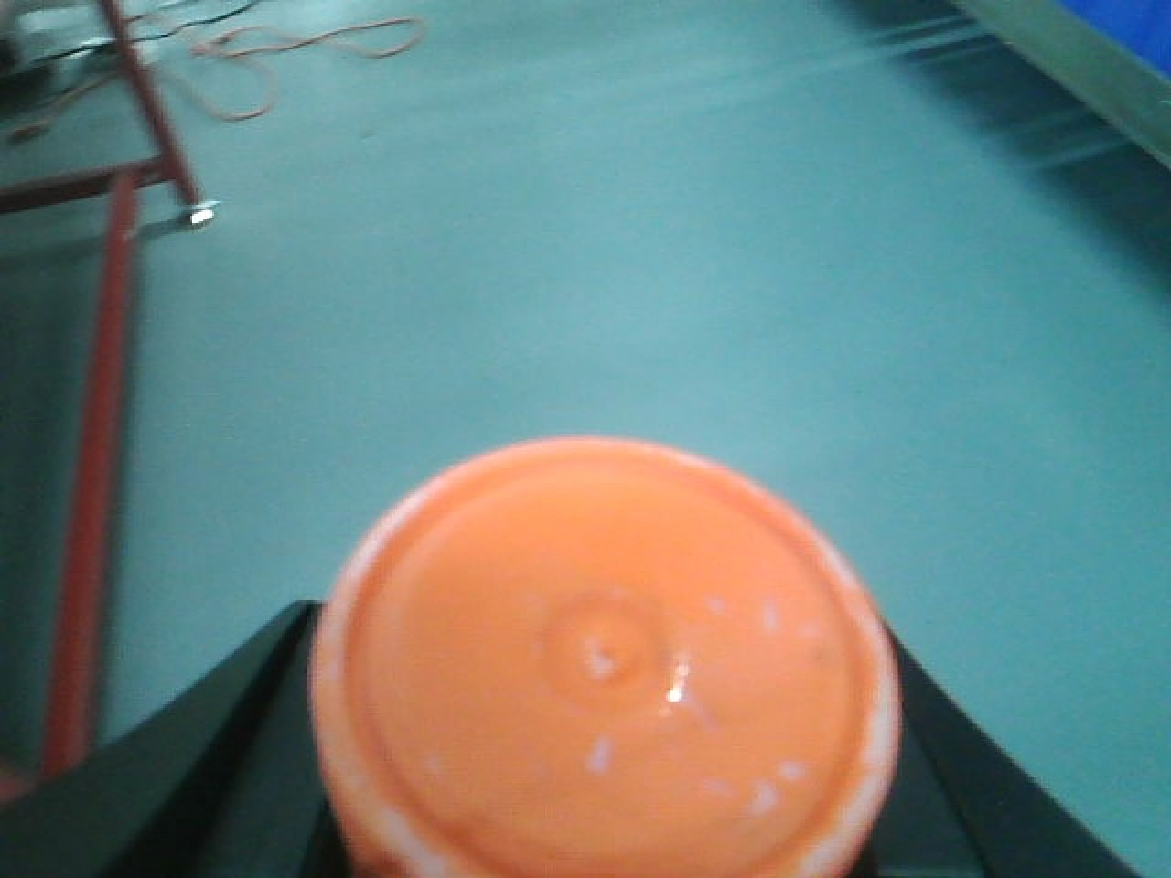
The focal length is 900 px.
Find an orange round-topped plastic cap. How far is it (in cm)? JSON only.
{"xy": [599, 663], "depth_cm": 10.0}
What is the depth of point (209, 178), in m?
1.983
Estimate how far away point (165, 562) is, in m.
1.343
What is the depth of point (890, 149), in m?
1.837
